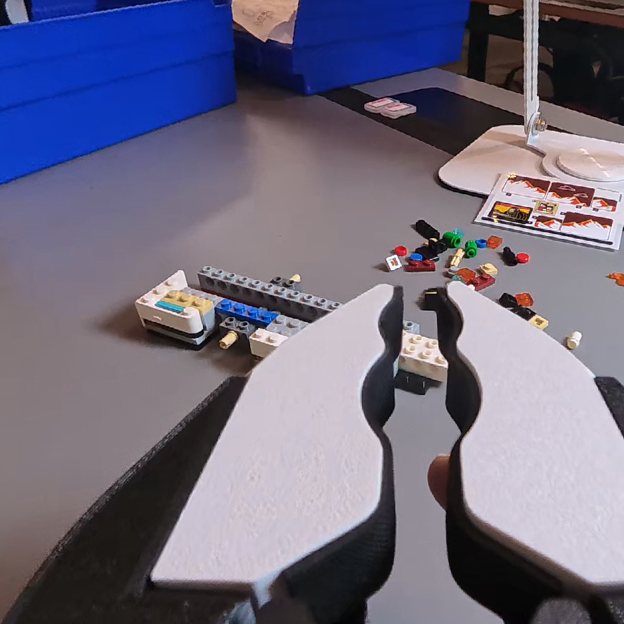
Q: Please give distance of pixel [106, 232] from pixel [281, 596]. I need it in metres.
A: I'd say 0.359 metres.
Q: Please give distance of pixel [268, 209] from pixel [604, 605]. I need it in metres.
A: I'd say 0.368 metres.
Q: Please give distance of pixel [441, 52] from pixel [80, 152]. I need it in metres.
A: I'd say 0.470 metres.
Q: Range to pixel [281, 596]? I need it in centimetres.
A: I'd estimate 6.4 centimetres.
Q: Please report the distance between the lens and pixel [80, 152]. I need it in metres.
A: I'd say 0.502 metres.
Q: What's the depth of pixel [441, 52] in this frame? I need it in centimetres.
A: Approximately 70.7 centimetres.
